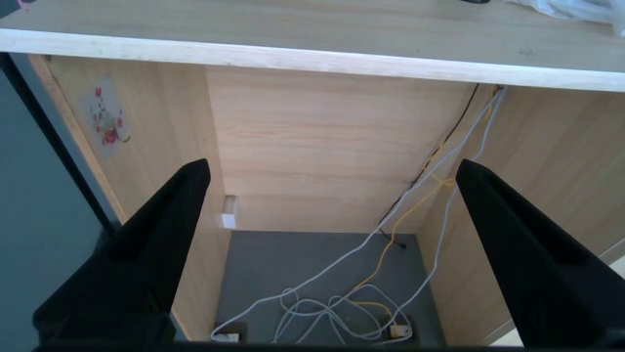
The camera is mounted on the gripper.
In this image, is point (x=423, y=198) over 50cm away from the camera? Yes
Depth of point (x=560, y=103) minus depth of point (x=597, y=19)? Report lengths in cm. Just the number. 29.2
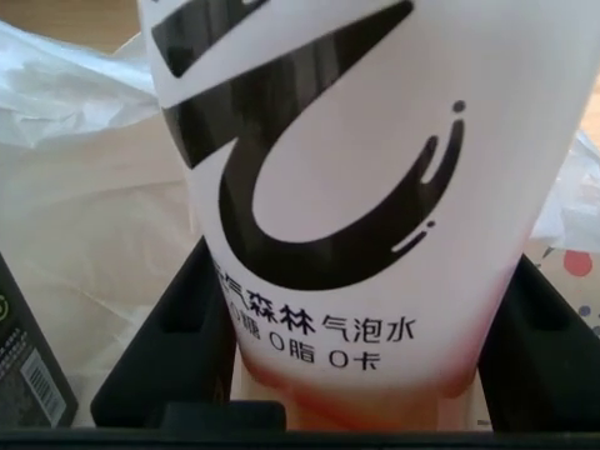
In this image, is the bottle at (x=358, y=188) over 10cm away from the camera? No
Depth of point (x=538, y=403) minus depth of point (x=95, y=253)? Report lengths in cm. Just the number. -15.8
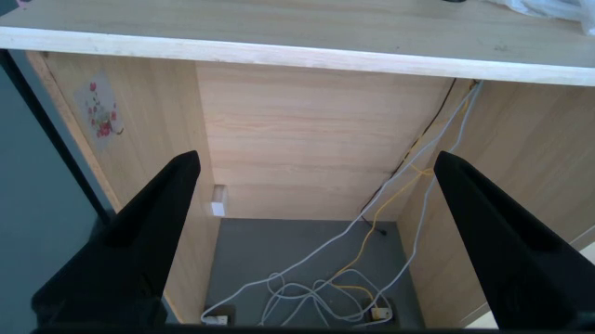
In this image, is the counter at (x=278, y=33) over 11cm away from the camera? Yes
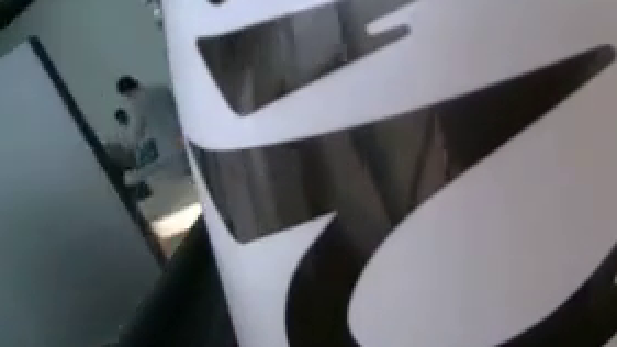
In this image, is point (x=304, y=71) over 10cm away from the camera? No
